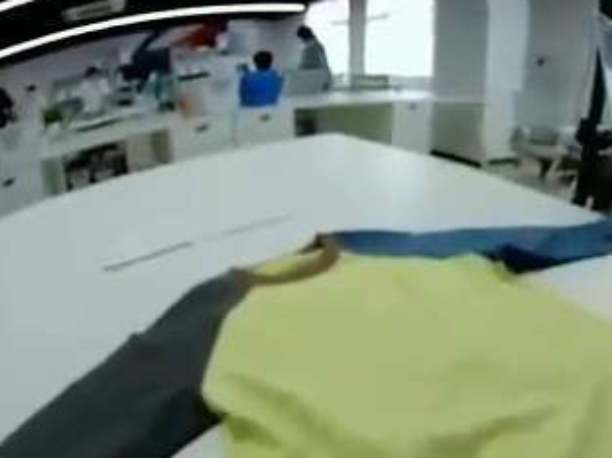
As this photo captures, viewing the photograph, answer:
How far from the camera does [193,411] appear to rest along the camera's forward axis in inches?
10.47

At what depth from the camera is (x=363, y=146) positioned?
1.112 metres

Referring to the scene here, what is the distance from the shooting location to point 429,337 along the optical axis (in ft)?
1.060

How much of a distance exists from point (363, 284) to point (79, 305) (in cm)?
32.3

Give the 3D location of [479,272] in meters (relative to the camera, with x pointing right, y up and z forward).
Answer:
(0.183, -0.043, 0.416)

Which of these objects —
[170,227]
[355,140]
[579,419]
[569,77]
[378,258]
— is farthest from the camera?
[569,77]

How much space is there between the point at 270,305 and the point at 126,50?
6771mm

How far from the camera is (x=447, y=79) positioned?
14.056ft

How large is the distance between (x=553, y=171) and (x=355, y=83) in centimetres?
267.3

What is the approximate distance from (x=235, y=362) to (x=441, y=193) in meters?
0.509

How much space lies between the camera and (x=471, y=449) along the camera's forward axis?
0.691 feet

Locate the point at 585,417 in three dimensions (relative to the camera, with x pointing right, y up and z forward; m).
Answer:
(0.191, -0.124, 0.218)

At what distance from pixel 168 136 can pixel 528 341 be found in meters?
2.340

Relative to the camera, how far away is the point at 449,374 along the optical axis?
0.916 feet

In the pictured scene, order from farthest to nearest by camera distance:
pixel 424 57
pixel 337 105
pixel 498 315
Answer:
1. pixel 424 57
2. pixel 337 105
3. pixel 498 315

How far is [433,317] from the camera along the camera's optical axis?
0.351 meters

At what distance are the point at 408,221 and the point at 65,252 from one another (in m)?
0.530

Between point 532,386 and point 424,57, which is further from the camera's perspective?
point 424,57

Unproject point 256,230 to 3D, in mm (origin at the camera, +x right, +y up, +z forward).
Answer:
(-68, -2, 580)

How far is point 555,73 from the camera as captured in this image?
400.1 cm

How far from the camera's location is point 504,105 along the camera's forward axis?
399.4 centimetres

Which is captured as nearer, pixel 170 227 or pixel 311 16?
pixel 170 227

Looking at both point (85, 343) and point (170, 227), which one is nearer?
point (85, 343)
